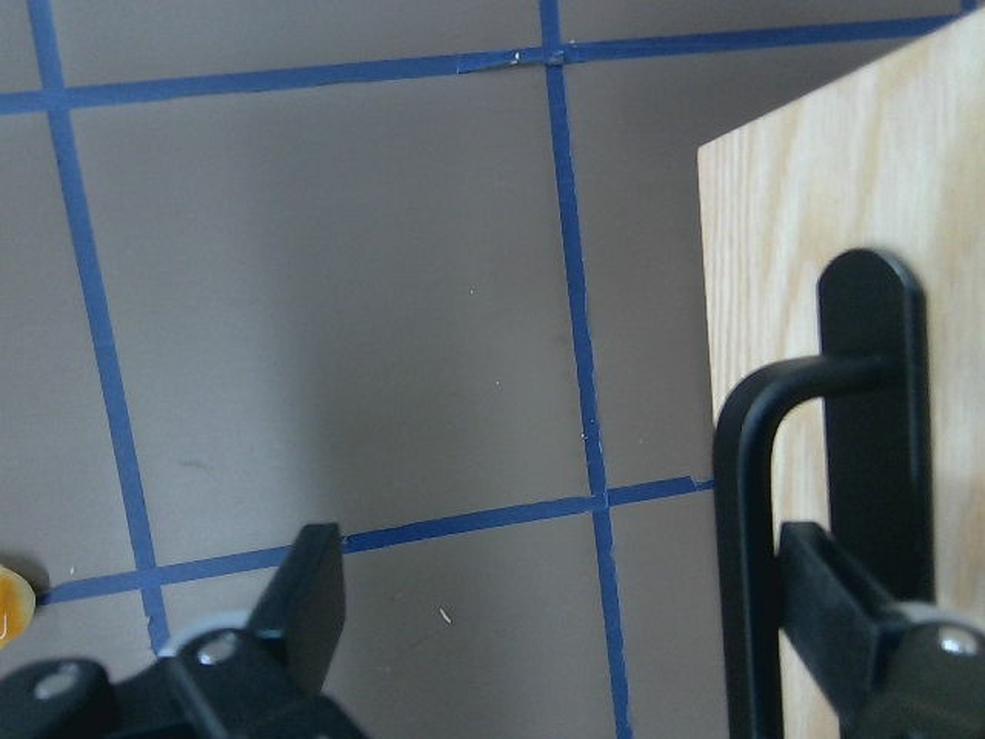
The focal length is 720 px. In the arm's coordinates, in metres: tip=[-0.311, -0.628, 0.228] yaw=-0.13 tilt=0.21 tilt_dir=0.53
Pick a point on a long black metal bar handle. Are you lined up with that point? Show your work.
Long black metal bar handle: pixel (754, 411)
Going straight down, the gripper lands at: (469, 410)
Error right in the image ≈ 0.036 m
Error up in the image ≈ 0.030 m
Image right, in the arm's axes = (cos(yaw), sin(yaw)) = (cos(-0.13), sin(-0.13)) = (0.992, -0.130)
Image up, in the arm's axes = (-sin(yaw), cos(yaw)) = (0.130, 0.992)
Move = error right × image right + error up × image up = 0.036 × (0.992, -0.130) + 0.030 × (0.130, 0.992) = (0.040, 0.025) m
Target = tip + move = (-0.311, -0.628) + (0.040, 0.025) = (-0.271, -0.603) m
Length of the move = √(0.040² + 0.025²) = 0.047 m
Lined up (within 0.02 m)? 0.047 ≥ 0.02, so no
